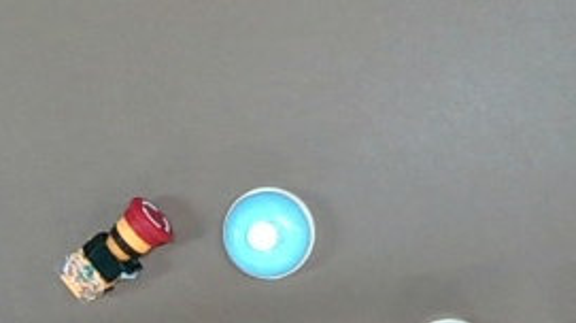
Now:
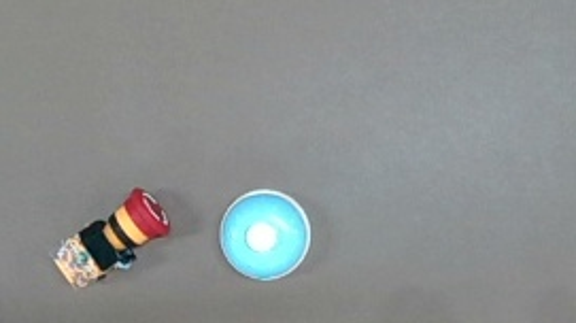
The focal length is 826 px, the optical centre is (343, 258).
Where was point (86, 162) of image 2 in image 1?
[84, 175]
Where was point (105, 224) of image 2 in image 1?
[107, 236]
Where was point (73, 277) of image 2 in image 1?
[80, 291]
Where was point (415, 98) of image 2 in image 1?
[410, 81]
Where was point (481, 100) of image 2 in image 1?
[478, 77]
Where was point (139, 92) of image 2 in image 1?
[131, 100]
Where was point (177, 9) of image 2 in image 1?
[161, 13]
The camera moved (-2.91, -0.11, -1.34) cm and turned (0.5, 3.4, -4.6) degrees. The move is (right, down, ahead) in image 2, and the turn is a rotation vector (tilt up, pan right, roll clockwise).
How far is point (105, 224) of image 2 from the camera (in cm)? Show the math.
Same point in image 1: (107, 236)
Lens distortion: small
Without the rotation = (107, 236) rotated by (-0.5, -3.4, 4.6) degrees = (55, 222)
Disparity in x = 55 − 105 = -50 px
Pixels from centre = 55 − 343 = -288 px
Depth = (focal length × move right − pixels from centre × move ahead) / disparity = (826 × (-2.91) − (-288) × (-1.34)) / (-50) = (-2403.66 − 385.92) / (-50) = -2789.58 / (-50) = 55.8 cm
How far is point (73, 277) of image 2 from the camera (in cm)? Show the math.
Same point in image 1: (80, 291)
Lens distortion: small
Without the rotation = (80, 291) rotated by (-0.5, -3.4, 4.6) degrees = (23, 275)
Disparity in x = 23 − 73 = -50 px
Pixels from centre = 23 − 343 = -320 px
Depth = (focal length × move right − pixels from centre × move ahead) / disparity = (826 × (-2.91) − (-320) × (-1.34)) / (-50) = (-2403.66 − 428.8) / (-50) = -2832.46 / (-50) = 56.6 cm
